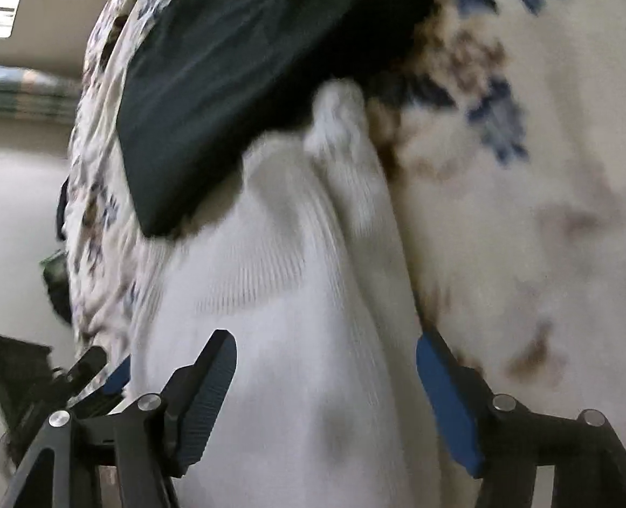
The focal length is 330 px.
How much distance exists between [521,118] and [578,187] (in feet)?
0.154

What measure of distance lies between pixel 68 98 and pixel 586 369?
2.558 metres

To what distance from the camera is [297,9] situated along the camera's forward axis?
0.180 m

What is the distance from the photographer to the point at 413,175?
0.609 feet

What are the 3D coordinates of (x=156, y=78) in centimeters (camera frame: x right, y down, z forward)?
(-17.4, -19.0, 29.7)

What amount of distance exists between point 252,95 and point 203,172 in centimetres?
7.8

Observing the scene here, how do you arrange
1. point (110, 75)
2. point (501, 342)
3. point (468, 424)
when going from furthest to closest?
point (110, 75), point (501, 342), point (468, 424)

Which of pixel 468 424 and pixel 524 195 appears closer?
pixel 468 424

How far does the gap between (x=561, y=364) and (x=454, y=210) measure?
103 millimetres

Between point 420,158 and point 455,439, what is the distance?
0.157 meters

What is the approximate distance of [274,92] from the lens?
7.99 inches

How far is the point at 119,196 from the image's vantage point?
18.72 inches

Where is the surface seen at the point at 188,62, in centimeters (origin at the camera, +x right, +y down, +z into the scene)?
(-11.9, -17.9, 25.8)

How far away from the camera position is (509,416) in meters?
0.059

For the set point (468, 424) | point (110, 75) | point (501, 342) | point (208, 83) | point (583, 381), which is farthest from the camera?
point (110, 75)

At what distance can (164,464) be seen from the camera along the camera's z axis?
5.6 cm

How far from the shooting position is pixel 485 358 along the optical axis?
15.6 cm

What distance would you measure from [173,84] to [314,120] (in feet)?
0.575

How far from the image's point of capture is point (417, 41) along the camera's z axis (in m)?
0.174

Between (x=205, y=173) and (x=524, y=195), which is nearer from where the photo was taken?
(x=524, y=195)

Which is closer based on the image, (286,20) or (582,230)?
(582,230)

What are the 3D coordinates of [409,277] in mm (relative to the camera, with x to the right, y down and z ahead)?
(57, 14, 189)

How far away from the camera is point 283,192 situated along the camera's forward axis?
190 millimetres
